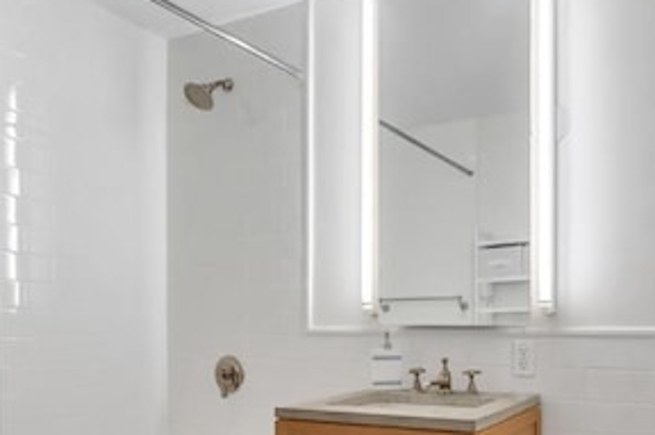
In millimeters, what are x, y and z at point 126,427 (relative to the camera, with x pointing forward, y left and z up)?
(2733, 860, -947)

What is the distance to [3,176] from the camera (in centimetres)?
255

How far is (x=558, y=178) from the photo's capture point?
187cm

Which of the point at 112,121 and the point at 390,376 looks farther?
the point at 112,121

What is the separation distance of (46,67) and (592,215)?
2197 millimetres

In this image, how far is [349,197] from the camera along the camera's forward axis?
7.81ft

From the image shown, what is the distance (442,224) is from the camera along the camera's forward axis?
208 cm

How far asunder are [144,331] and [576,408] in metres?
2.00

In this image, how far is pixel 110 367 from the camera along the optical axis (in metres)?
2.73

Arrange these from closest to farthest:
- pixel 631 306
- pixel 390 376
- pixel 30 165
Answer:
pixel 631 306
pixel 390 376
pixel 30 165

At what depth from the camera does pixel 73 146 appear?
9.09 ft

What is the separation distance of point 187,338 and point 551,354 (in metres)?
1.71

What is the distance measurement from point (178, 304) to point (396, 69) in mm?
1476

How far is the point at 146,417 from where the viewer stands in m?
2.81

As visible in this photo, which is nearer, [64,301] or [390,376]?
[390,376]

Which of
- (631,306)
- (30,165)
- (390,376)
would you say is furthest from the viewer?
(30,165)

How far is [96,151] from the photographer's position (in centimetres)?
283

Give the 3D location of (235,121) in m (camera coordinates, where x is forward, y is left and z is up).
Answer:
(2.81, 0.36, 0.39)

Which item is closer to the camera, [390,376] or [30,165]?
[390,376]

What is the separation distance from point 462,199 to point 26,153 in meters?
1.70

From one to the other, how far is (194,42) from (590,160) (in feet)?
6.35

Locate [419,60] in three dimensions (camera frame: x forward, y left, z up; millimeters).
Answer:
(2231, -362, 562)

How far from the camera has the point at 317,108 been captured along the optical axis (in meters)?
2.52
